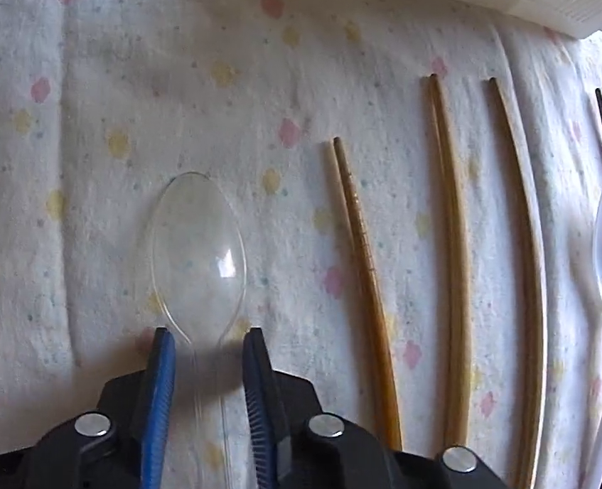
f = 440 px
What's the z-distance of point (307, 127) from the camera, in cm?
14 centimetres
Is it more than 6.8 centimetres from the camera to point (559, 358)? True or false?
true
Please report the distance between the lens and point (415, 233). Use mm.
147 millimetres
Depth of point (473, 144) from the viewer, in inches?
6 inches
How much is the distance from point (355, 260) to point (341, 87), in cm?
6 centimetres
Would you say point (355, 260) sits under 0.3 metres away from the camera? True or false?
true
